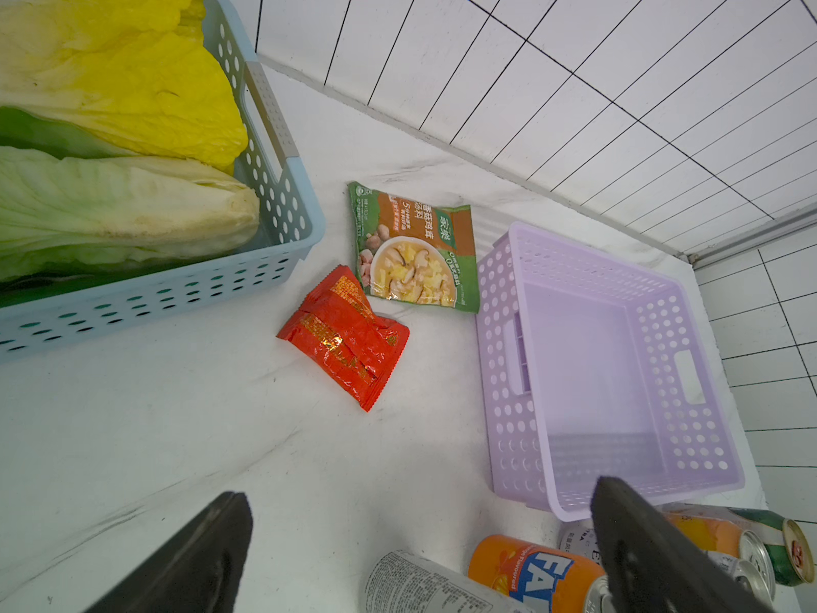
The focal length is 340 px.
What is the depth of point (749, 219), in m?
0.65
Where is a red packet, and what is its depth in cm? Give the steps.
Position in the image: (345, 335)
Edge pixels: (306, 296), (393, 370)
Size in pixels = sqrt((393 - 306)^2 + (370 - 296)^2) = 114 px
Real size ≈ 9.9 cm
Distance = focal length * real size / size in pixels = 340 * 9.9 / 114 = 29.5 cm
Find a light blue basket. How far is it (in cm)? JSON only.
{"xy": [107, 313], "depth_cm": 20.4}
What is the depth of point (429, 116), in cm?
45.4
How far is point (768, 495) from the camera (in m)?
0.62
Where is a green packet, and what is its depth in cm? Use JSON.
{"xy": [414, 250], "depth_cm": 36.6}
